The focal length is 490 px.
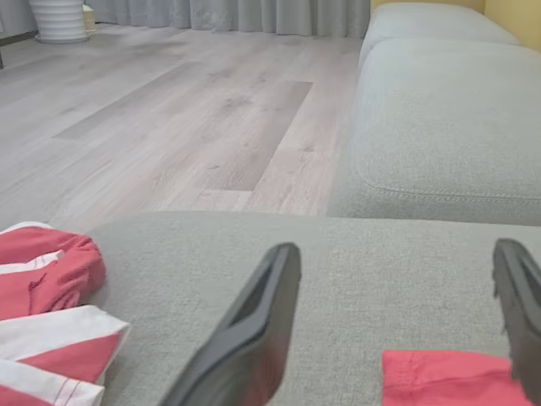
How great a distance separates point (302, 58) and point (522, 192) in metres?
2.557

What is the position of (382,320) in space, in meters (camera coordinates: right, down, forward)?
(0.072, 0.077, 0.313)

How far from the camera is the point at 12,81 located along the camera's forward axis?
96.92 inches

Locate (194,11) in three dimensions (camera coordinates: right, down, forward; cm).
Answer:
(-53.5, -141.1, 385.4)

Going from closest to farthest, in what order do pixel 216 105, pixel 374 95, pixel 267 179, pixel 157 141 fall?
pixel 374 95 < pixel 267 179 < pixel 157 141 < pixel 216 105

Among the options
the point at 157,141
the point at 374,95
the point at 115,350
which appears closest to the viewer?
the point at 115,350

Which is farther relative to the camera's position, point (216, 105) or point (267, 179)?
point (216, 105)

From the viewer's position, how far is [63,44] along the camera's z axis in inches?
128.50

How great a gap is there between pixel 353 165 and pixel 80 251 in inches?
15.49

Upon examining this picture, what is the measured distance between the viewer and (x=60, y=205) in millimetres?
1349

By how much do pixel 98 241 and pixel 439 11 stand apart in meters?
2.165

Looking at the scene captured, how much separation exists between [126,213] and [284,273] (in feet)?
4.067

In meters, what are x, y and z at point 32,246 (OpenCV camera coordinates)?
(-0.170, 0.032, 0.406)

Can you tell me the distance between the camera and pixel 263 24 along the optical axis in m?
3.762

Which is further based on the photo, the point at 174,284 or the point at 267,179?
the point at 267,179

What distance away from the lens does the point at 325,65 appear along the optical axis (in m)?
2.776

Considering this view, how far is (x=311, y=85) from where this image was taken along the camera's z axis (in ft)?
7.881

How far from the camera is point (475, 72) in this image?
0.998 m

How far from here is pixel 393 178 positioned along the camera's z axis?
61.1cm

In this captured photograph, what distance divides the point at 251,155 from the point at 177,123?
428 mm

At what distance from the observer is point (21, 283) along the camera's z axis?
1.126 feet

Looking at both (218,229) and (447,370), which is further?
(218,229)

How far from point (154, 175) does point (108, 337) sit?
123.3 centimetres
